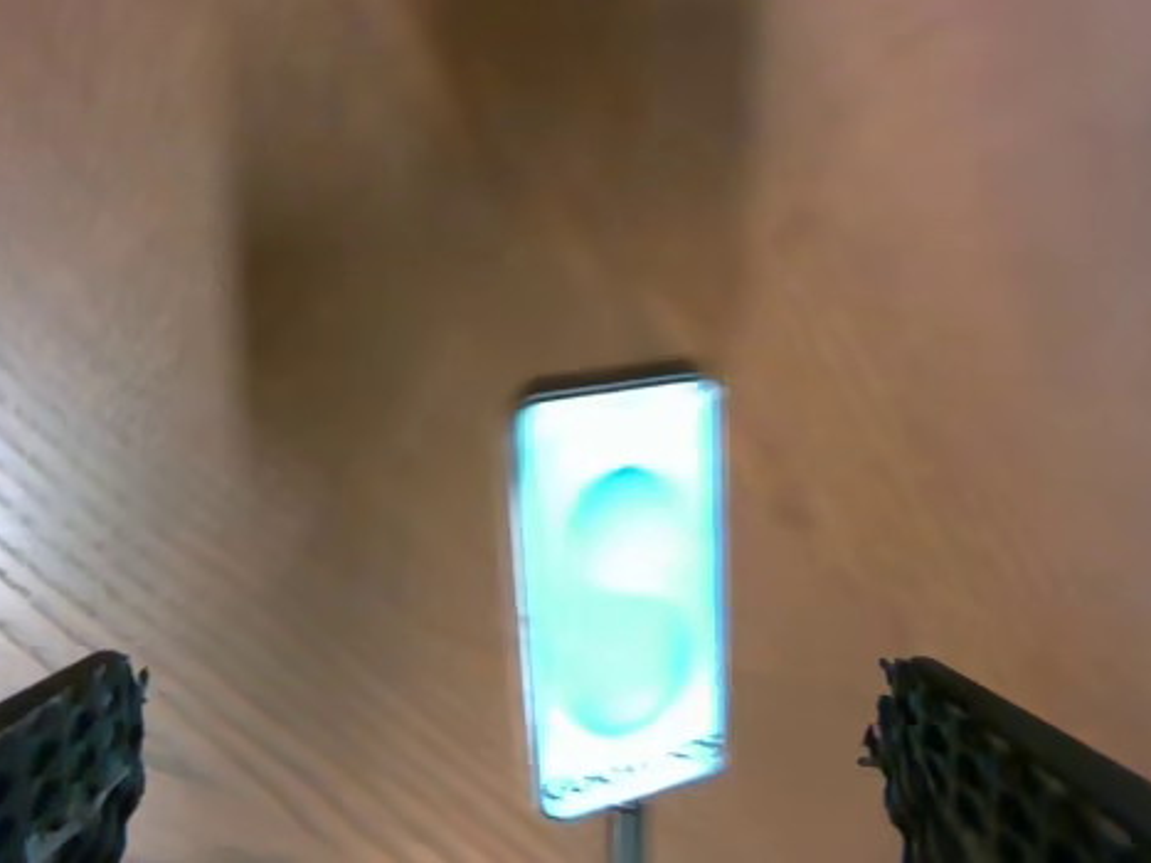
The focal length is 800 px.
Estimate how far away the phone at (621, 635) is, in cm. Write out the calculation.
Actual size ≈ 15.2 cm
Edges: (616, 372), (625, 808)
Size in the image = √((625 - 616)² + (808 - 372)²) = 436 px
Depth = focal length · actual size / size in the image = 800 · 15.2 / 436 = 27.9 cm
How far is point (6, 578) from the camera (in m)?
0.201
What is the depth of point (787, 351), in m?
0.283
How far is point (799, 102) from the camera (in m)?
0.268
